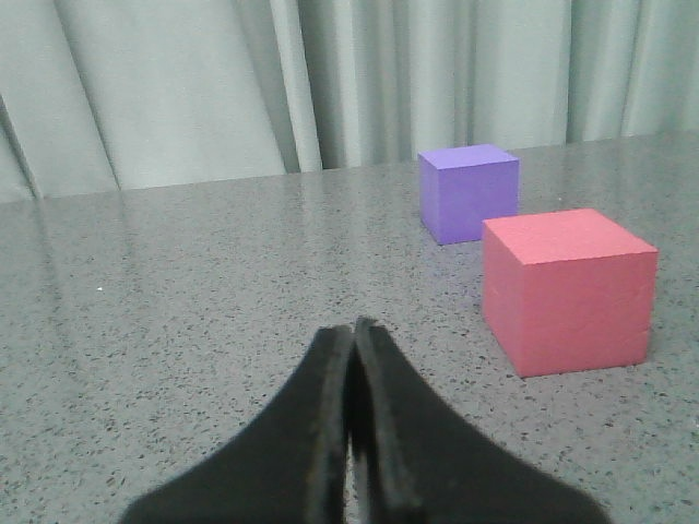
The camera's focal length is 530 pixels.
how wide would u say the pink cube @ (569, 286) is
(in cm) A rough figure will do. about 8 centimetres
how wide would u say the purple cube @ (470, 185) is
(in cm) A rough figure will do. about 8 centimetres
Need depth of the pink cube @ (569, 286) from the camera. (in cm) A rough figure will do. about 23 centimetres
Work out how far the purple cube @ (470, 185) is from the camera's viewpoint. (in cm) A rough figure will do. about 39 centimetres
